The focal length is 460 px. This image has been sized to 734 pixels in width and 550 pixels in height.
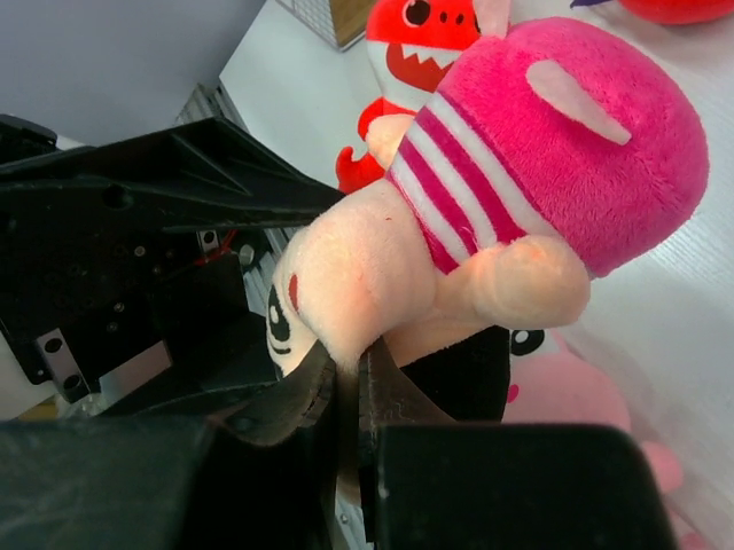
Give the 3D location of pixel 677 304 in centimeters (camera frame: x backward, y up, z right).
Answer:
(-30.7, -1.8, 21.1)

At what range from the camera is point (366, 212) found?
12.2 centimetres

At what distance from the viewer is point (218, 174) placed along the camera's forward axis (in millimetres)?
171

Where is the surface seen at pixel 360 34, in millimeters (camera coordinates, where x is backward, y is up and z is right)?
(-536, 290, -10)

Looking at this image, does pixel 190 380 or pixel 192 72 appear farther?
pixel 192 72

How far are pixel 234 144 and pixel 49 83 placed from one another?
0.69 metres

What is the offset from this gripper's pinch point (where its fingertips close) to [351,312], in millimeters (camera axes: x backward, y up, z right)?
(34, 11, 1)

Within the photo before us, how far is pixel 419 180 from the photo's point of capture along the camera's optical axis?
0.12 m

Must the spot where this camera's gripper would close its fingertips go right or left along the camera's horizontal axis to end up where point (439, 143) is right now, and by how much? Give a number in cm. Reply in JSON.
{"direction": "right", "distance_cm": 2.4}

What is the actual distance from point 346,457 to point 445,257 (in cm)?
5.8

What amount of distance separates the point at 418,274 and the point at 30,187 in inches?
4.68

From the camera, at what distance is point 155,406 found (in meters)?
0.18

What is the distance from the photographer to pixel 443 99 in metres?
0.12

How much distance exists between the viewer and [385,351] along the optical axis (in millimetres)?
117

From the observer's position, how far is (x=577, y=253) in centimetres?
11.5

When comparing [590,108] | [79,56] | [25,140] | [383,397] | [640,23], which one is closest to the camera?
[383,397]

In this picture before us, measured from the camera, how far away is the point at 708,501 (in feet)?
0.92

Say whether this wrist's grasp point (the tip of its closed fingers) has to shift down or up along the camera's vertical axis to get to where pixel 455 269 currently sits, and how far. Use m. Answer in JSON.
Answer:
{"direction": "up", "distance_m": 0.022}

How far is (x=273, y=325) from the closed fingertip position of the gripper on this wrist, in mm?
26

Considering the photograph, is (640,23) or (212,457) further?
(640,23)

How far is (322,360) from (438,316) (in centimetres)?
4.0

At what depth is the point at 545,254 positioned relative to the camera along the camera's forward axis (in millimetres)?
110

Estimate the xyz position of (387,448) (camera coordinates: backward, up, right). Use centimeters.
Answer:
(-3.4, -1.3, 0.1)

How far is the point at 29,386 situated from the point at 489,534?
0.20m

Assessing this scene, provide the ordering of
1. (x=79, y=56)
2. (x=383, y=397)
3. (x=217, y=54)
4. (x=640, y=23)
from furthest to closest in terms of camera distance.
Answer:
(x=217, y=54) → (x=79, y=56) → (x=640, y=23) → (x=383, y=397)

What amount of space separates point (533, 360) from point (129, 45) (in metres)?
0.74

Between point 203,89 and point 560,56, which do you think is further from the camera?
point 203,89
